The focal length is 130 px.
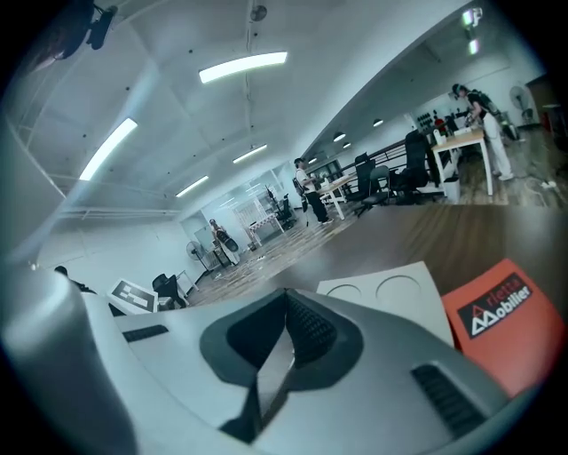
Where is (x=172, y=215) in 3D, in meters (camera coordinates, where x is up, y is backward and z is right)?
(0.392, -4.377, -4.478)

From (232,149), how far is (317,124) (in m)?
3.010

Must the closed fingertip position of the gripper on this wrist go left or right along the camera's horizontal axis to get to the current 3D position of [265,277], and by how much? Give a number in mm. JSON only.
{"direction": "left", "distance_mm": 343}

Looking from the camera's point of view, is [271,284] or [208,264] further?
[208,264]

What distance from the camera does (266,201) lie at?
5.098 m

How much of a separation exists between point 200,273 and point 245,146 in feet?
16.832

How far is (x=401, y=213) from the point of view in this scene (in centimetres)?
45.2

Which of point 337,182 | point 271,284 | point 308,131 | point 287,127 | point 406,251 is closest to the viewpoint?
point 406,251

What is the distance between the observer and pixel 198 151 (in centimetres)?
338.7

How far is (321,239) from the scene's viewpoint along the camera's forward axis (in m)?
2.469

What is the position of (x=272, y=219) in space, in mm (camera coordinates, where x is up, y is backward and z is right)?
(226, -4737, -458)

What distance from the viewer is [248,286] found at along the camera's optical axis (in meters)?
2.253

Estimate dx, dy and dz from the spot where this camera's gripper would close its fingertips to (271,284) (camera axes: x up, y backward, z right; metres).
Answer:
(-0.187, -0.408, -0.052)

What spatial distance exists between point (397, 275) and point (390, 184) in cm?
202.3

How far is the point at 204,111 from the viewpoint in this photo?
7.222 ft

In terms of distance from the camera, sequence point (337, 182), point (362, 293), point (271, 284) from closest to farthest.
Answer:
point (362, 293) < point (271, 284) < point (337, 182)

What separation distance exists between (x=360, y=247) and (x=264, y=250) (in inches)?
139.10

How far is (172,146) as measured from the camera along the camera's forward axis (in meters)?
2.531

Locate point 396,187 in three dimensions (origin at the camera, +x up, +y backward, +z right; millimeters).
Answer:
(520, -1517, 1534)

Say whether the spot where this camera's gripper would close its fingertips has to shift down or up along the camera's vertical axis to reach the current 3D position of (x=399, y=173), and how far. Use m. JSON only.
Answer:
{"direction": "up", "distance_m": 0.798}

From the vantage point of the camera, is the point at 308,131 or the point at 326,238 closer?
the point at 326,238

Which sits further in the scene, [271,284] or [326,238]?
[326,238]

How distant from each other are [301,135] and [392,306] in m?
4.786

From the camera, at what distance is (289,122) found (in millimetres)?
3832

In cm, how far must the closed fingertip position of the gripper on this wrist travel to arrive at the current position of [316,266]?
40.0

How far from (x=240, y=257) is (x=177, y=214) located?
122.49 inches

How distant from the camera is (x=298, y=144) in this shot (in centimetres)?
431.3
